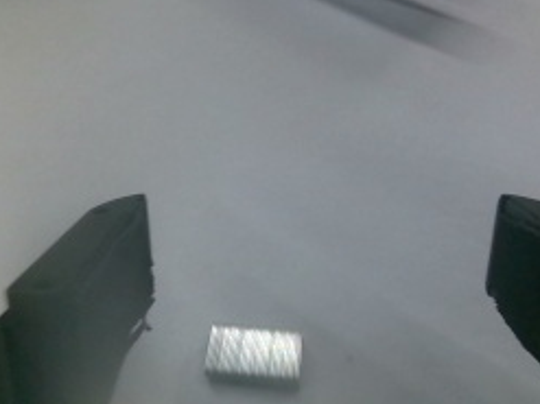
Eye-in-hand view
Question: Of the two, the spot at x=359, y=7 and the spot at x=460, y=167, which is closest to the camera?
Answer: The spot at x=460, y=167

Question: How far apart are the spot at x=12, y=81 and the spot at x=145, y=359 in real space, point to point (millimetres)?
Answer: 146 millimetres

Question: Could you estimate how far the spot at x=145, y=359 is from the camera (millimetres)?
Answer: 130 millimetres

Question: From this vantage point, how far off is the spot at x=217, y=352 (millimetres)?
Answer: 128 millimetres

